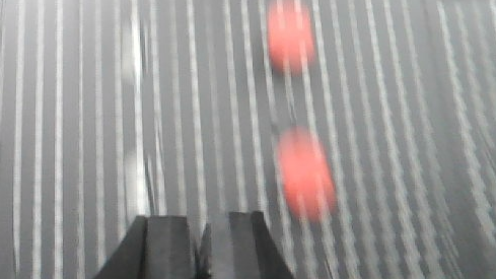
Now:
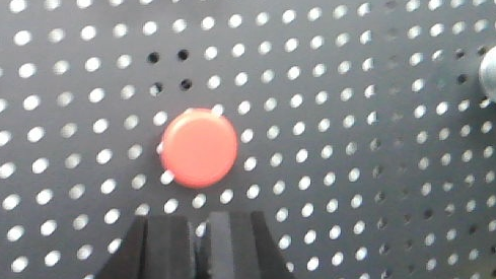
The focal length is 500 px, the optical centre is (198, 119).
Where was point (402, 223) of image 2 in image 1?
[469, 253]
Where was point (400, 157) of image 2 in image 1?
[461, 199]
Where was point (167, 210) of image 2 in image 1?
[282, 220]
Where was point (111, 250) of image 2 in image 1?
hidden
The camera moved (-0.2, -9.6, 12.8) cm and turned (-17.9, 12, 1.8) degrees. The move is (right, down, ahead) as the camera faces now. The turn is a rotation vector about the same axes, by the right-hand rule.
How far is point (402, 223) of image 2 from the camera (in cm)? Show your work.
Match in image 1: (469, 253)
Lens distortion: small
Corrected for the turn = (469, 253) rotated by (17.9, -12, -1.8) degrees = (341, 83)
Parallax in y = 83 - 223 = -140 px
Pixels from centre = 83 - 119 = -36 px
Depth = (focal length * move down - pixels from centre * move ahead) / parallax = (500 * (-9.6) - (-36) * 12.8) / (-140) = (-4800 - (-460.8)) / (-140) = -4339.2 / (-140) = 31.0 cm
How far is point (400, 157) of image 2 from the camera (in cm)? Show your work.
Match in image 1: (461, 199)
Lens distortion: small
Corrected for the turn = (461, 199) rotated by (17.9, -12, -1.8) degrees = (338, 35)
Parallax in y = 35 - 157 = -122 px
Pixels from centre = 35 - 119 = -84 px
Depth = (focal length * move down - pixels from centre * move ahead) / parallax = (500 * (-9.6) - (-84) * 12.8) / (-122) = (-4800 - (-1075.2)) / (-122) = -3724.8 / (-122) = 30.5 cm
